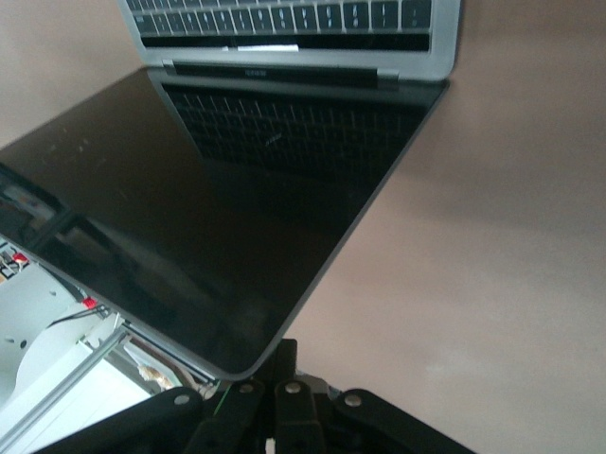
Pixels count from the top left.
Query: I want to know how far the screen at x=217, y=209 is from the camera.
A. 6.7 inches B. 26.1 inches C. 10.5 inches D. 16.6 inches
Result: A
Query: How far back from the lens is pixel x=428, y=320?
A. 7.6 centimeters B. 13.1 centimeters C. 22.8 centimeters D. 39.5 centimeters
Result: D
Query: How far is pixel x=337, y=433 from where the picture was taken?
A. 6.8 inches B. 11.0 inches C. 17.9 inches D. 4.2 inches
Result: D
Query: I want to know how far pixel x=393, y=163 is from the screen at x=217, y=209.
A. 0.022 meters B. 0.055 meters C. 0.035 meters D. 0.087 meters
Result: D
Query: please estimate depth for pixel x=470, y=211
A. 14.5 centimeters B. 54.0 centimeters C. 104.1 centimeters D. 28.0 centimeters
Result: D
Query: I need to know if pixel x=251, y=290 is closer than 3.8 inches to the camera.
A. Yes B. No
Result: B
